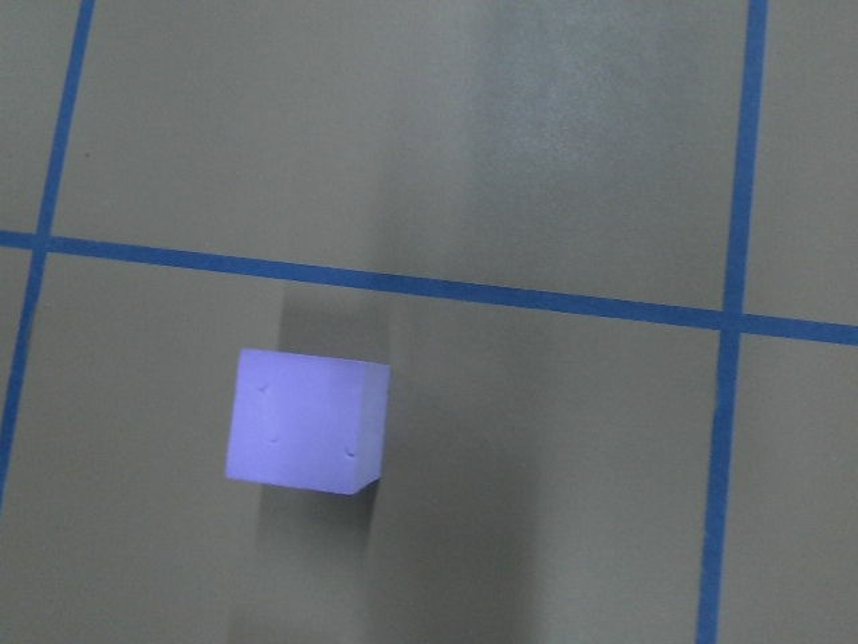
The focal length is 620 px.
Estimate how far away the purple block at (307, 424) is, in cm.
28.0
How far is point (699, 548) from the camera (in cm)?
31.4
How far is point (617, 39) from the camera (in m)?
0.345
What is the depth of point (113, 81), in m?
0.383
